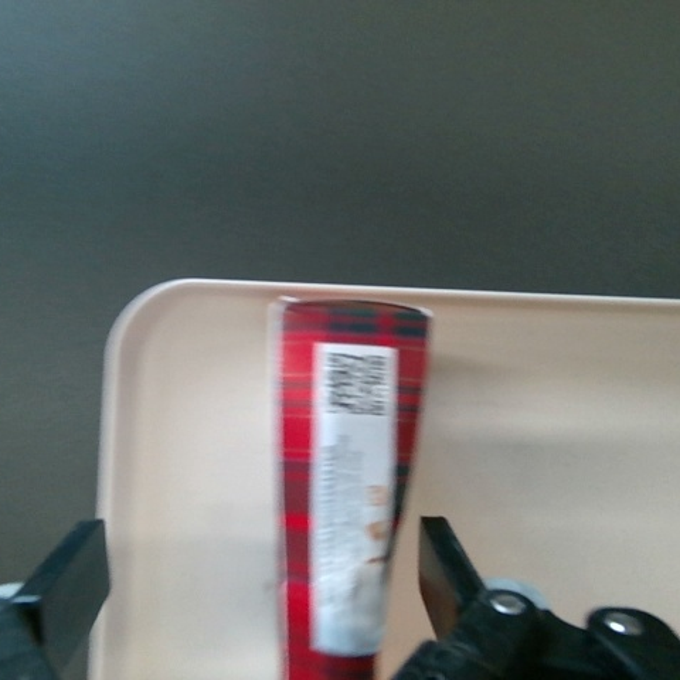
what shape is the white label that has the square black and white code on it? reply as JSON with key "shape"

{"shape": "rectangle"}

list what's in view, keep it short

red plaid package, beige tray, dark surface, black gripper fingers

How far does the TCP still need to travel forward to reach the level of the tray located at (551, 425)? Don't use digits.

Eight centimetres

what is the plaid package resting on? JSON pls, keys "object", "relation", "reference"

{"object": "plaid package", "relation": "in", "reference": "beige tray"}

